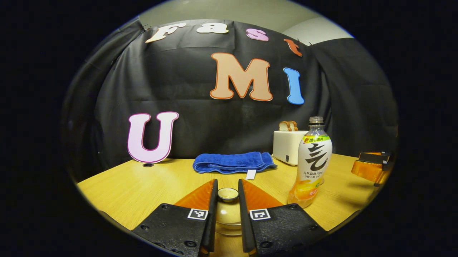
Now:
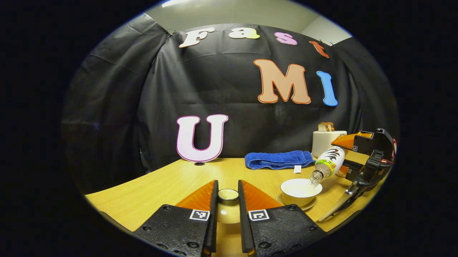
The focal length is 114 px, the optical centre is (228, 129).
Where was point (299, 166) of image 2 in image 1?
[253, 171]
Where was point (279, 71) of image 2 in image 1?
[238, 65]
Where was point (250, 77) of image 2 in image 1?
[206, 71]
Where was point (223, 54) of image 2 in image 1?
[183, 48]
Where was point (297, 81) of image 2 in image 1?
[258, 77]
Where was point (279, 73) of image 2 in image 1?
[238, 68]
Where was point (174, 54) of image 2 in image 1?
[139, 49]
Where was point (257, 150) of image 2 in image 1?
[210, 151]
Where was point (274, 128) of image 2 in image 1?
[229, 127]
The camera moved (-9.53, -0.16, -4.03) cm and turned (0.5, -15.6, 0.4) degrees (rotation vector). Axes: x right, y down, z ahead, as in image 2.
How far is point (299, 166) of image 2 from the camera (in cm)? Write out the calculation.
Same point in image 1: (253, 171)
Lens distortion: too large to triangulate
Depth: about 36.9 cm
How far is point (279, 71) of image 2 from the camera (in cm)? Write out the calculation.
Same point in image 1: (238, 65)
Lens distortion: too large to triangulate
Depth: about 51.4 cm
